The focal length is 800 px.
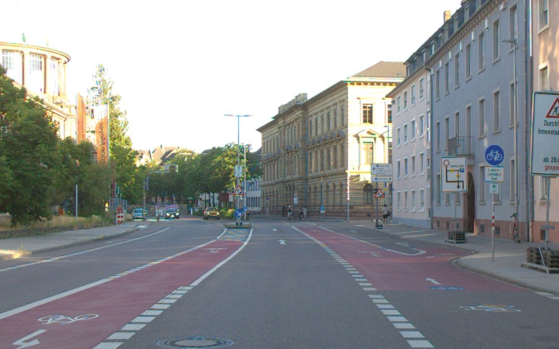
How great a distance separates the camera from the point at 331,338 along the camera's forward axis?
9.13m

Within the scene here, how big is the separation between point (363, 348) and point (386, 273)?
10.3 meters

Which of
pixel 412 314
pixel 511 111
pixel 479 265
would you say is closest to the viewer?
pixel 412 314

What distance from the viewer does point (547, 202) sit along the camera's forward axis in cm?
3221

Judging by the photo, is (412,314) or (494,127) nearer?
(412,314)

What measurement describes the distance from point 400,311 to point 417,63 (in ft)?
184

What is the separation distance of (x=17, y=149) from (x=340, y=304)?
3052 centimetres

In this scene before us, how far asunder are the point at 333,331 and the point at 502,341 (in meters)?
2.09

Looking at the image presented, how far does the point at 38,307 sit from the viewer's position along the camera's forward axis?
41.9 feet

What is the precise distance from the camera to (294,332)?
9652 mm

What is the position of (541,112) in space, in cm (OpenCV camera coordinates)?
(657, -150, 1968)

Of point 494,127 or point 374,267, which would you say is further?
point 494,127

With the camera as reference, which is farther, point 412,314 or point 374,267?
point 374,267

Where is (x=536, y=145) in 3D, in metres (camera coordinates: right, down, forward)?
(6.42, -0.69, 19.66)

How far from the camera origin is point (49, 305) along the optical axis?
1289cm

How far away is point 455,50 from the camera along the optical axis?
48.8 meters

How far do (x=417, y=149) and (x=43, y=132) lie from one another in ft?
102

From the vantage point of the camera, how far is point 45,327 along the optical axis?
34.5 feet

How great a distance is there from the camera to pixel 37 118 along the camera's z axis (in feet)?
131

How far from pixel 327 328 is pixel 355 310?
6.34 ft

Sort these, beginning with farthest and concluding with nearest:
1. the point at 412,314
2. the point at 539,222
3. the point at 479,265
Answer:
the point at 539,222, the point at 479,265, the point at 412,314

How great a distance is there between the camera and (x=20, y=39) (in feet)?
262

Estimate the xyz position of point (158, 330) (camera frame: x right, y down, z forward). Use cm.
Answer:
(-149, 183, 983)
